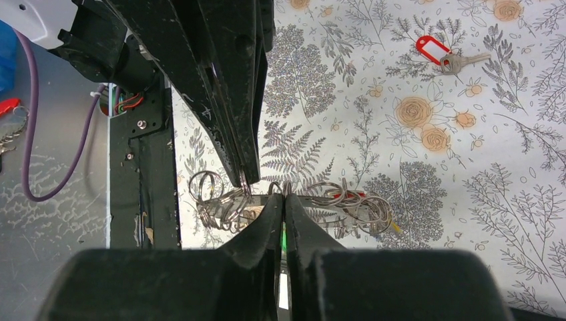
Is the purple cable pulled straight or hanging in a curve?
Hanging in a curve.

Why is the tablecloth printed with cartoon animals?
It isn't; it's printed with plants.

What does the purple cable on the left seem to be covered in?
It seems to be covered in flexible plastic or rubber.

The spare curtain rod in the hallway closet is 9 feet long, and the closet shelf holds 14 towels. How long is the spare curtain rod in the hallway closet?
The spare curtain rod is 9 feet long.

what depth is the spot at x=484, y=148 at
[inches] No need to be exact. Tell me briefly.
That's 12 inches.

